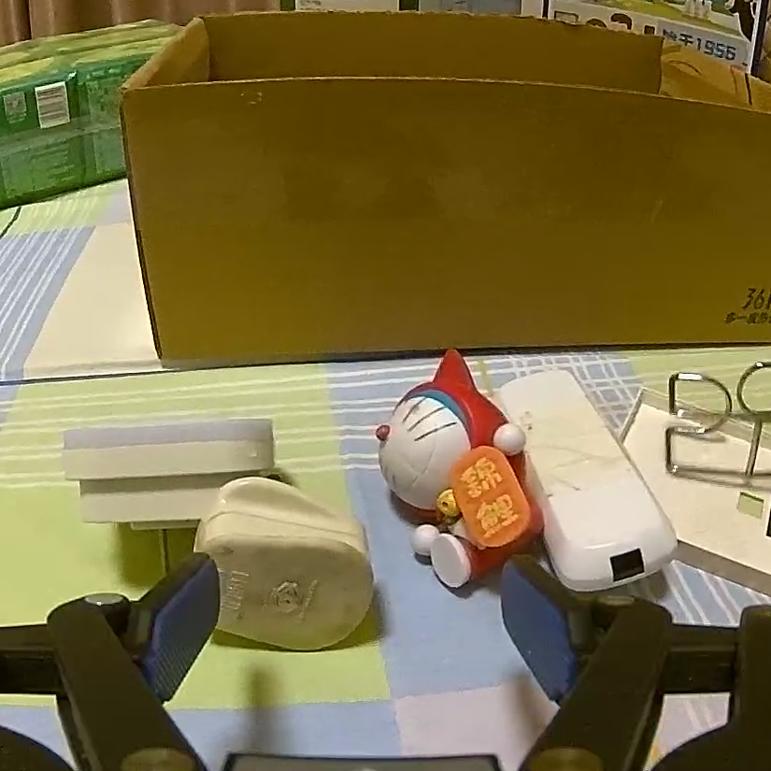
[request] Does the white plug near (289, 565) measure less than 2.7 cm from side to side?
[reply] No
[request] So how far is the green tissue pack near (18, 121) from the white remote-like bar near (588, 495) in cm? Answer in a sentence.
[reply] Taking depth into account, the green tissue pack near (18, 121) and the white remote-like bar near (588, 495) are 44 cm apart.
[request] Who is nearer to the camera, the white remote-like bar near (588, 495) or the green tissue pack near (18, 121)? Answer in a sentence.
[reply] The white remote-like bar near (588, 495) and the green tissue pack near (18, 121) differ in depth, and the closer of them is the white remote-like bar.
[request] Distance of the open brown cardboard box near (476, 224) relative to the white plug near (289, 565) in cm? Answer in a sentence.
[reply] From the white plug near (289, 565) to the open brown cardboard box near (476, 224) it is 17 cm.
[request] Say which is nearer to the lens: the grey-white block near (167, 463) or the open brown cardboard box near (476, 224). Answer in a sentence.
[reply] Checking the grey-white block near (167, 463) against the open brown cardboard box near (476, 224), the one with less depth is the grey-white block.
